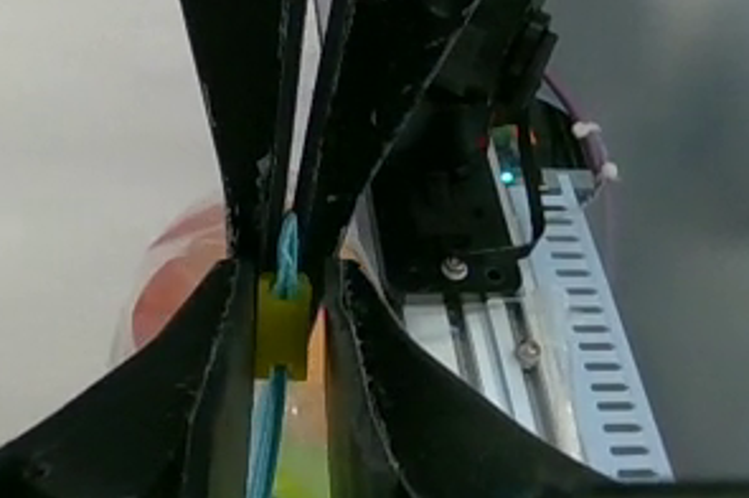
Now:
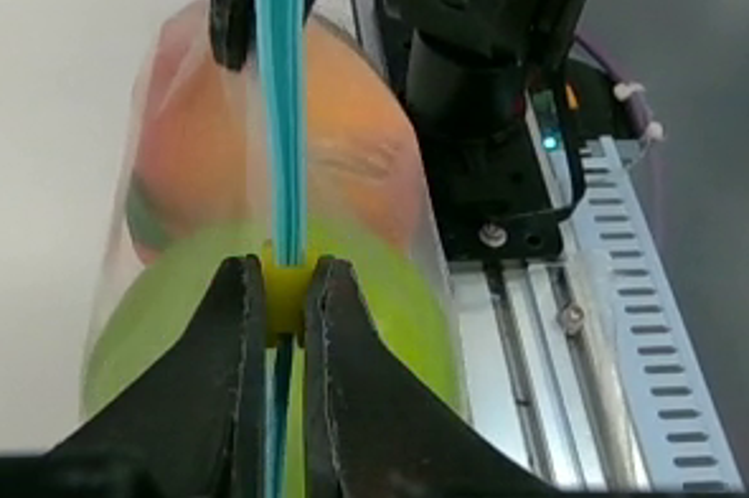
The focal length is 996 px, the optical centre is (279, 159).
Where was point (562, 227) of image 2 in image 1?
[521, 264]
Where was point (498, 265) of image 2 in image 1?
[458, 298]
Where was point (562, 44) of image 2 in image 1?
[531, 86]
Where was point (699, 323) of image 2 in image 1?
[648, 362]
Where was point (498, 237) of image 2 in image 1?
[460, 271]
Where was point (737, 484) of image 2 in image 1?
on the gripper
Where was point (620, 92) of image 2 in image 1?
[578, 131]
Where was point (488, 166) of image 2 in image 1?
[450, 199]
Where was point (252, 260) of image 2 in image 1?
moved
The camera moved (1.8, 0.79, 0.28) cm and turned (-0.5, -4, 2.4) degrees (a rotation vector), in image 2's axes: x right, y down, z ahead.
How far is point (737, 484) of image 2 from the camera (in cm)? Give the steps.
Match in image 1: it moves with the camera, so can't triangulate
Estimated depth ≈ 3.3 cm
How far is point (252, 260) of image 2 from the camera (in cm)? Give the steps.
Match in image 1: it moved, so can't triangulate
Estimated depth ≈ 14.2 cm
